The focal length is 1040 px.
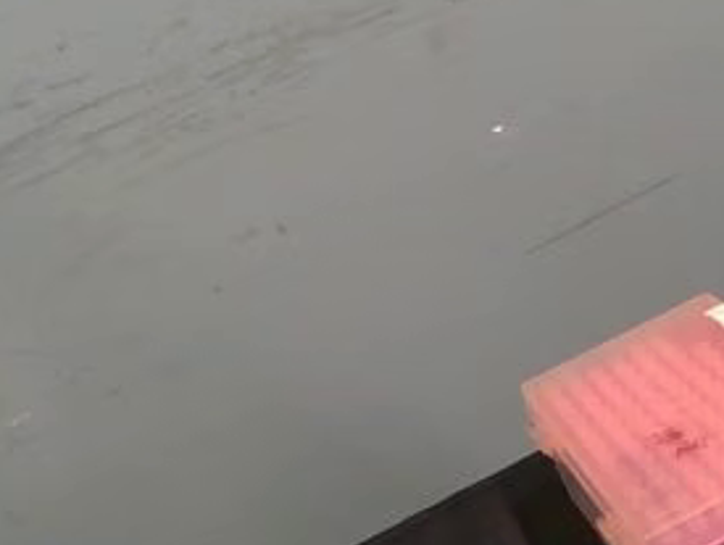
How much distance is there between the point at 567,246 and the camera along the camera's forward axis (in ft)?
2.396

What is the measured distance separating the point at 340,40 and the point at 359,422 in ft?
0.863

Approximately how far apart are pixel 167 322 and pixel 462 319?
20.0cm

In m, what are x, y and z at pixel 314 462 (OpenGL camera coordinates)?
(-0.032, -0.134, -0.739)

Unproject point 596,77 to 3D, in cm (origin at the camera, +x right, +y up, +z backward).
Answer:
(16.1, 13.4, -70.0)

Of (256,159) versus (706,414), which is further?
(256,159)

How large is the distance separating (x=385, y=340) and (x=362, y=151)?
0.134m

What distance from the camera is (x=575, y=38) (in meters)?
0.690

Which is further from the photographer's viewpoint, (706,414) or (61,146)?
(61,146)

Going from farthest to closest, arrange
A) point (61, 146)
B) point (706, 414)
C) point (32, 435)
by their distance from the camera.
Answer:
point (32, 435) > point (61, 146) > point (706, 414)

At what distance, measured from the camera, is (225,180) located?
67.2cm

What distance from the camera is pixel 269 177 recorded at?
678mm

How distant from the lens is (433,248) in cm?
71.2

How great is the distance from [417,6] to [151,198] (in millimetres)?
207

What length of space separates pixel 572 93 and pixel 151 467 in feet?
1.251

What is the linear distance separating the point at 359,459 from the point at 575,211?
0.234 metres

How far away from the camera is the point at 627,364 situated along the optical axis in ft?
1.210

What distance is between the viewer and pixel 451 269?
0.718m

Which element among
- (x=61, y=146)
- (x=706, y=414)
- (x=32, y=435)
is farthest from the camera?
(x=32, y=435)

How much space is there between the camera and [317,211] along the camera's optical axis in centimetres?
68.9

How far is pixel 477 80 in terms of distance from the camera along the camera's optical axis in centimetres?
68.5

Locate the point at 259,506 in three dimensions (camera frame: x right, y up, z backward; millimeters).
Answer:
(-71, -165, -740)
